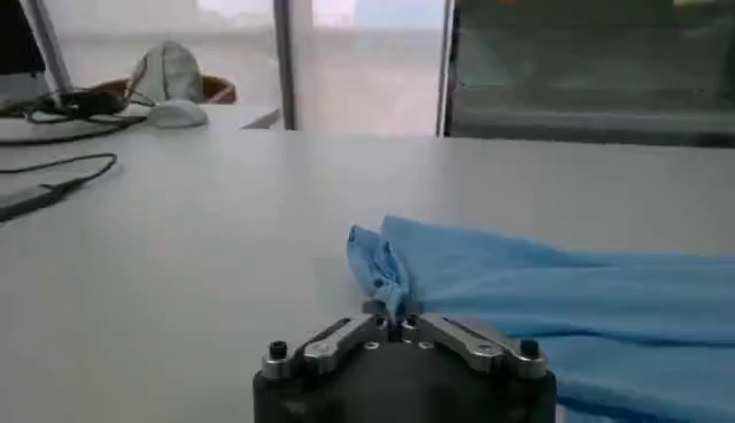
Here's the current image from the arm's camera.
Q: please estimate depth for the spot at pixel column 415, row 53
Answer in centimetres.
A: 157.1 cm
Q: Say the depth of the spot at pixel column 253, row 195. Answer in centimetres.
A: 33.8 cm
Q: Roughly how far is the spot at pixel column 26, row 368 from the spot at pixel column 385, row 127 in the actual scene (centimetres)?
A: 166.0 cm
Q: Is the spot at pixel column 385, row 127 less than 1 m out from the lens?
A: no
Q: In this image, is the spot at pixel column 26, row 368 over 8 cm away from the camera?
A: yes
